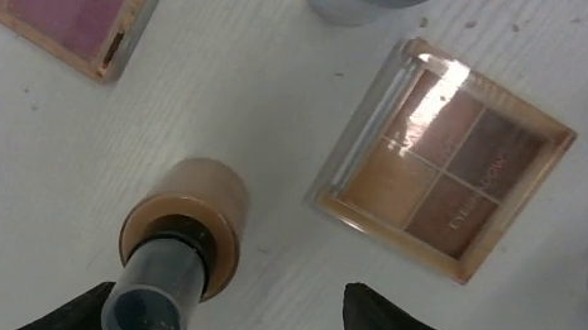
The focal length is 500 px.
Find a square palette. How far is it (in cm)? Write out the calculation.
Location: (440, 157)
Endpoints: (355, 115), (517, 212)
Size in the image = sqrt((517 - 355)^2 + (212 - 115)^2) = 189 px
Physical size ≈ 7.0 cm
Depth = focal length * physical size / size in the image = 500 * 7.0 / 189 = 18.5 cm
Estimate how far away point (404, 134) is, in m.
0.18
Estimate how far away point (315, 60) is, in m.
0.17
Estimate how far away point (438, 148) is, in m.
0.18
